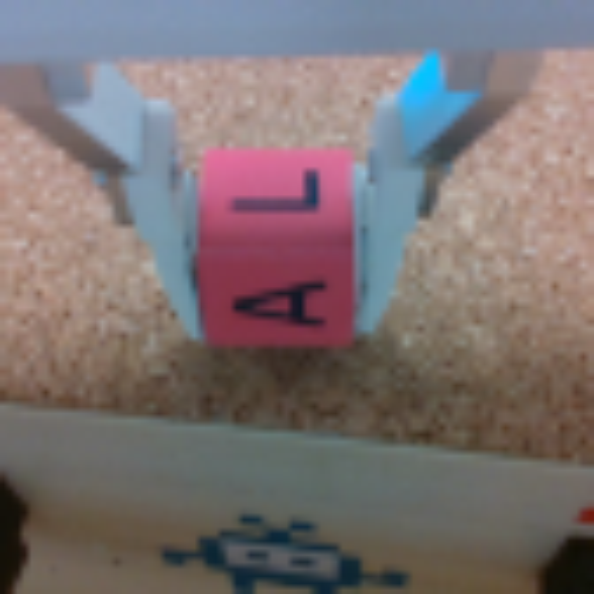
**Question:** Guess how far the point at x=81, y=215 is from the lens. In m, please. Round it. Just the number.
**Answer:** 0.22

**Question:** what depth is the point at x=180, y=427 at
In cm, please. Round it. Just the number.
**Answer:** 18

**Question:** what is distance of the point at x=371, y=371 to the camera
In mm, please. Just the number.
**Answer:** 190

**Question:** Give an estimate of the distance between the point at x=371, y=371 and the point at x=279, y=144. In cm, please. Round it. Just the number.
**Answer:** 9

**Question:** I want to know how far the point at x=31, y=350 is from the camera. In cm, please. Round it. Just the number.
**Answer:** 20

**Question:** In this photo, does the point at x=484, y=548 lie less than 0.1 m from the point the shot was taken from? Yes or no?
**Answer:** no

